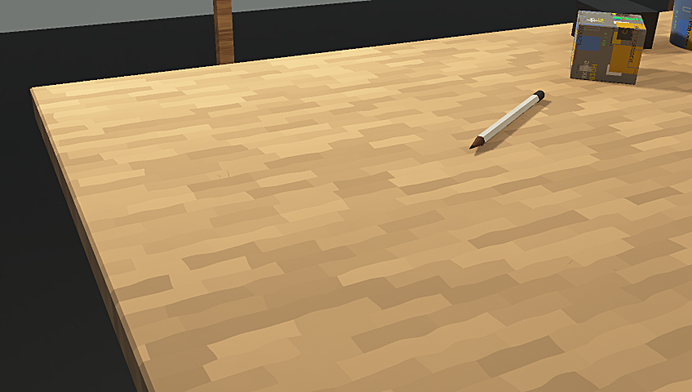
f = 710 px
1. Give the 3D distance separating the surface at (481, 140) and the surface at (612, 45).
22.1 cm
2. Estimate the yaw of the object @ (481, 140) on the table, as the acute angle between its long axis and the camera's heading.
33°
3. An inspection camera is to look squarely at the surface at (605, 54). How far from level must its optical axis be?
0°
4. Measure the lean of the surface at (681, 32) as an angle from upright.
5°
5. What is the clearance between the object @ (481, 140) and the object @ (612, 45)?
7.5 cm
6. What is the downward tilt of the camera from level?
27°
